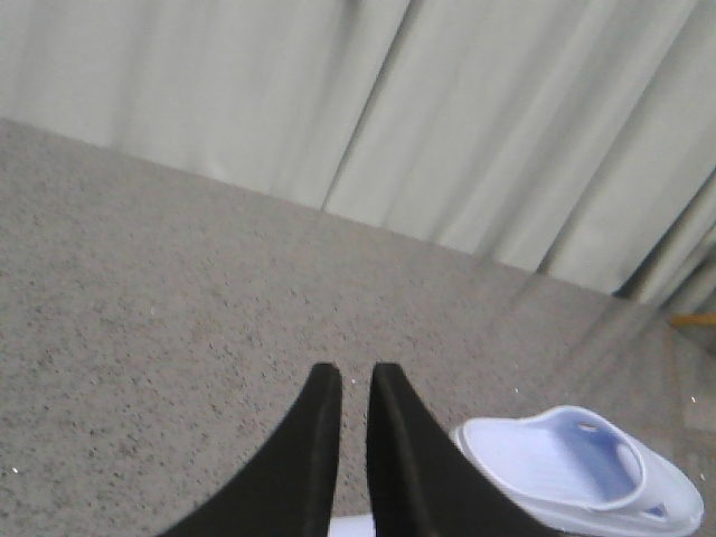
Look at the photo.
What is the projected distance from the fingertips to the slipper seen at (583, 470) along the approach direction?
A) 26.5 cm
B) 12.4 cm
A
Give me the side offset to the slipper seen at (583, 470), measured from the fingertips.
A) right: 18.9 cm
B) left: 18.9 cm
A
How far above or below the gripper's pointing line is the slipper seen at (583, 470) in the wrist camera image?
A) up: 26.2 cm
B) down: 26.2 cm
B
